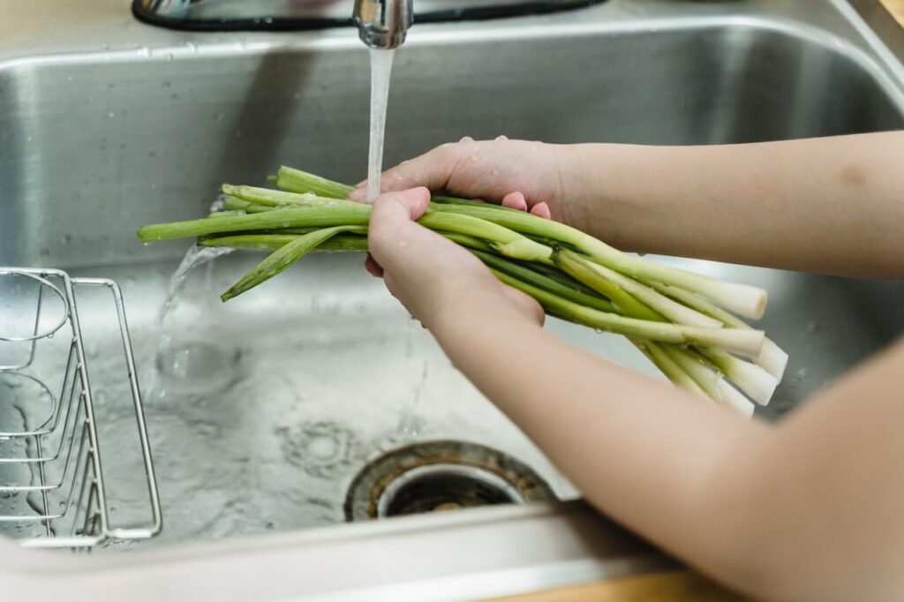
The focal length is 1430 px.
In the real world, how long is the green stalk near (566,235) (centimetres)?
About 25.2cm.

what is distance of the bunch of green onion to the camera
In centimetres, please.
It's roughly 73.8cm from the lens.

Can you tell me whether the drain strainer or the bunch of green onion is the bigger object?
The bunch of green onion is the bigger object.

How far off is the drain strainer from whoever took this picture (centimetres)?
Its depth is about 88.8cm.

